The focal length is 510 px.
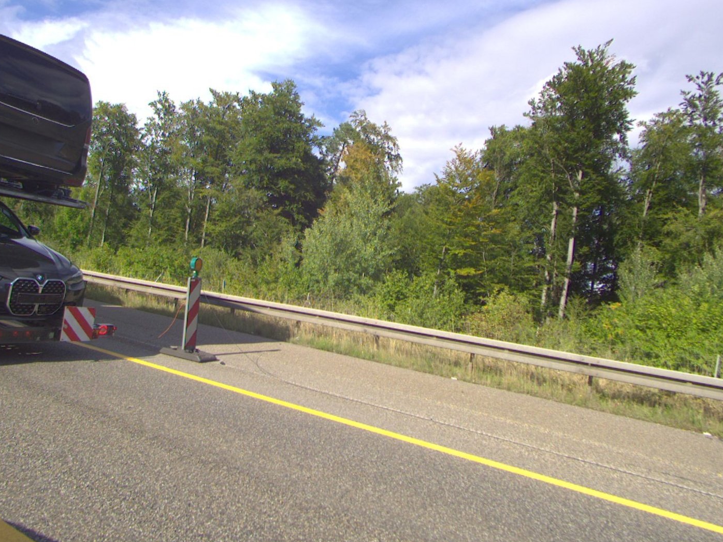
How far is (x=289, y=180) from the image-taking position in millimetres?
58775

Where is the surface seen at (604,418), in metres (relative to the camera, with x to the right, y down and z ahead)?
(3.45, 2.03, 7.69)

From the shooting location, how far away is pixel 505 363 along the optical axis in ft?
32.3

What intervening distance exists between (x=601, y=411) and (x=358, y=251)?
2618 centimetres

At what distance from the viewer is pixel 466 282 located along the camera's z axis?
4332 cm

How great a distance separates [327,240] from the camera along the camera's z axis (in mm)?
28451

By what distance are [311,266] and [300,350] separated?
19409mm

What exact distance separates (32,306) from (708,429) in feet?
30.0

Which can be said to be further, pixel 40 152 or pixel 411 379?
pixel 411 379

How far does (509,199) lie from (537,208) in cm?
687

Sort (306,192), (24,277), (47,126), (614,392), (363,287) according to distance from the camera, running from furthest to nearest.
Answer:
(306,192) → (363,287) → (614,392) → (47,126) → (24,277)

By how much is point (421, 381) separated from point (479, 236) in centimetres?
3495

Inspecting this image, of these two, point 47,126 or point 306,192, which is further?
point 306,192

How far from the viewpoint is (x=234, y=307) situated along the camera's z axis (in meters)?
12.2

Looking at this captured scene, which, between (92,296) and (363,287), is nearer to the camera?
(92,296)

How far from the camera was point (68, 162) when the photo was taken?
6.32m

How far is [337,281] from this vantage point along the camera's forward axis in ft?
96.8

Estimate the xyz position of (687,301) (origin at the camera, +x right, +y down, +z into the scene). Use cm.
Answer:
(1089, 99, 1835)

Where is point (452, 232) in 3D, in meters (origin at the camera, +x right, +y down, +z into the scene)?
(7.09, -2.93, 41.33)

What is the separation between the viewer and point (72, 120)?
6201 mm

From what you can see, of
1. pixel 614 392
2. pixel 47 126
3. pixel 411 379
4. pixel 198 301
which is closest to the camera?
pixel 47 126

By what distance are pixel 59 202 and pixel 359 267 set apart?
77.4 feet

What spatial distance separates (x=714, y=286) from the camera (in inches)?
778
